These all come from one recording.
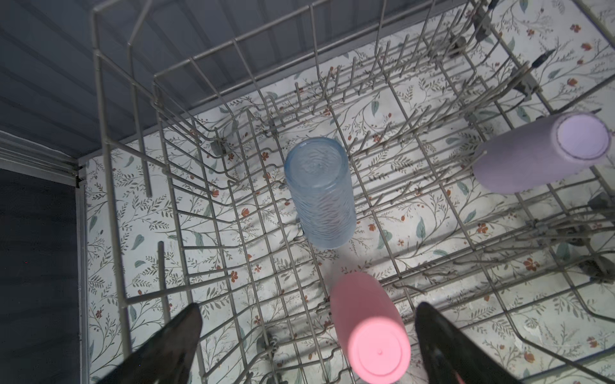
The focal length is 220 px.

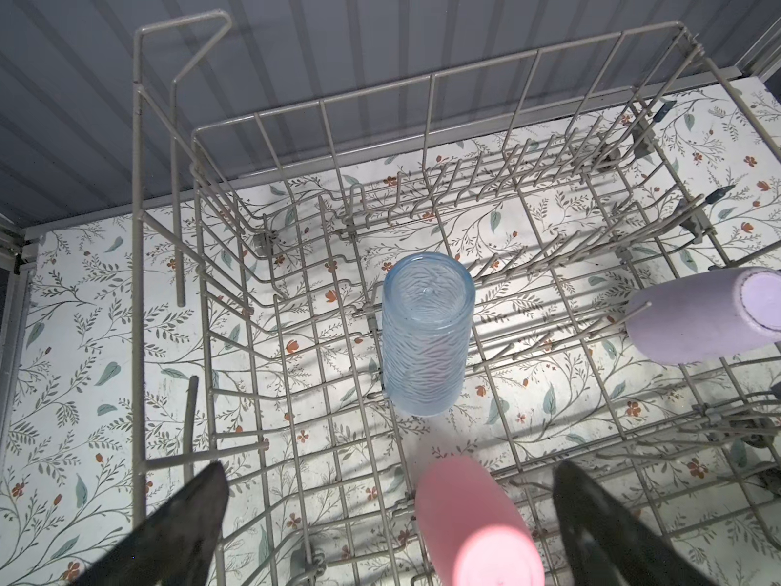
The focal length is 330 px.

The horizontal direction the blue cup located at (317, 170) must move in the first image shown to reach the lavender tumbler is right.
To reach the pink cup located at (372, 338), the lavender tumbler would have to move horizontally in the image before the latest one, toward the left.
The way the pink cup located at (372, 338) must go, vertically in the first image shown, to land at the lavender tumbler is up.
